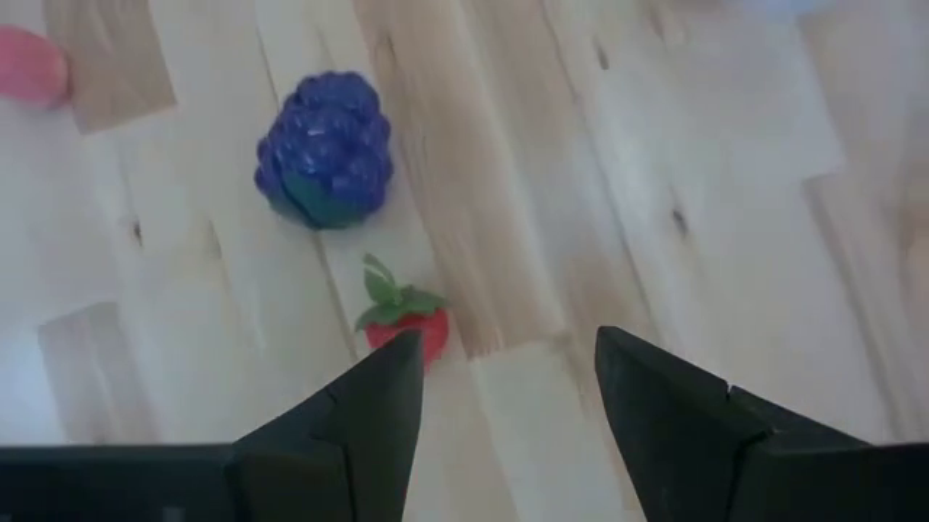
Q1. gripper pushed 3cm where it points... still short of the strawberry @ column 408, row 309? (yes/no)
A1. Yes.

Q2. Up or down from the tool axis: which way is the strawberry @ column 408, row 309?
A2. Down.

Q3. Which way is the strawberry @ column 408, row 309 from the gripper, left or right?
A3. Left.

